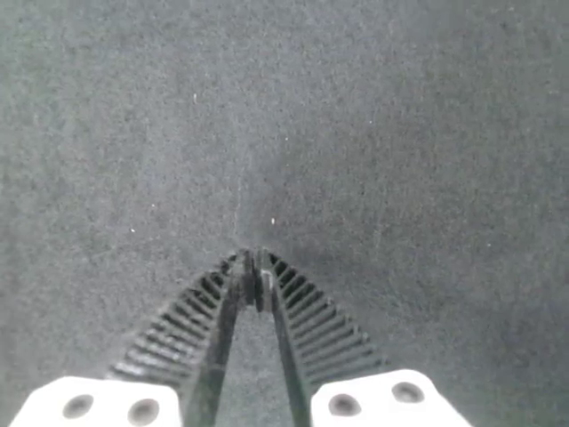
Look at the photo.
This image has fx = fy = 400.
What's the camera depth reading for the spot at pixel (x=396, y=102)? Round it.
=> 13 centimeters
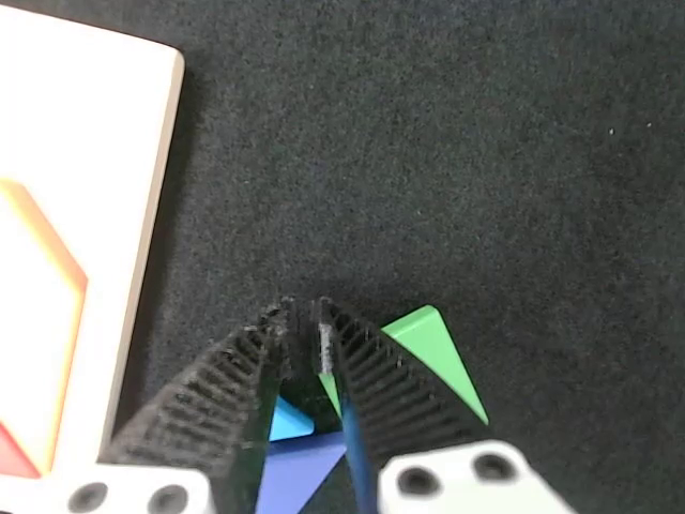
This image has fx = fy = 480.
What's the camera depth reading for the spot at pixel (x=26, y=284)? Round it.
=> 12 centimeters
